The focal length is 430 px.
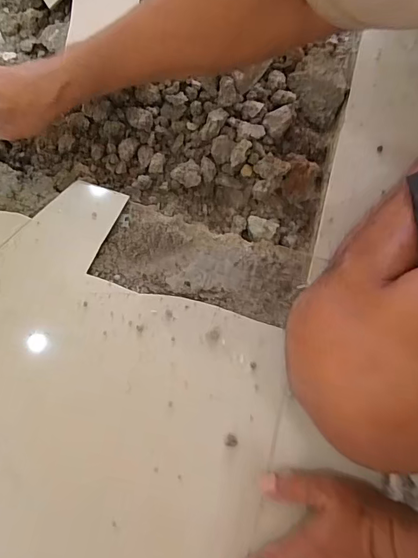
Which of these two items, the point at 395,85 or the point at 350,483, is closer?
the point at 350,483

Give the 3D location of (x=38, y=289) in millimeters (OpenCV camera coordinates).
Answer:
(-194, 9, 482)

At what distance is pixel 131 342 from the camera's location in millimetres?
492

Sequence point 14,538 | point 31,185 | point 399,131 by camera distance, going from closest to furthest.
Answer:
point 14,538 < point 31,185 < point 399,131

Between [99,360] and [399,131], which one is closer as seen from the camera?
[99,360]

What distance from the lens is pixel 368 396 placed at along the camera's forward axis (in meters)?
0.366

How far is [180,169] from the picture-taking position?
0.523 meters

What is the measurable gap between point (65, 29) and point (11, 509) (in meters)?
0.539

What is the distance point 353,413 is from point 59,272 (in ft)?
1.043

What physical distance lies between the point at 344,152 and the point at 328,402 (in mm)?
310

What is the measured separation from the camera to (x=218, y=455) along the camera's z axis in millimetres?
496

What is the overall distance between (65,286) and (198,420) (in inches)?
7.90

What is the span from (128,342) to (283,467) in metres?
0.197

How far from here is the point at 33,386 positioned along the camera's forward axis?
478mm

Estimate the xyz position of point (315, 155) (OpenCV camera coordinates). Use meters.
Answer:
(0.143, -0.172, 0.587)

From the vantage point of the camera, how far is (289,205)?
0.566m

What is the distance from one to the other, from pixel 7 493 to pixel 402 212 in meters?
0.470

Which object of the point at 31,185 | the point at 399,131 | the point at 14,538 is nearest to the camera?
the point at 14,538

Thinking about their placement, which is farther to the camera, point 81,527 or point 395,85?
point 395,85

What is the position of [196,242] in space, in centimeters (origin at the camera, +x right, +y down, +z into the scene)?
(-1.6, -4.8, 51.8)

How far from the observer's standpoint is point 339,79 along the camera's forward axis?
0.540m

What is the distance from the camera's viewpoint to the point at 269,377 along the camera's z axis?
0.511 meters

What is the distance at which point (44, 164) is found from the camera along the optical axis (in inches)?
20.66
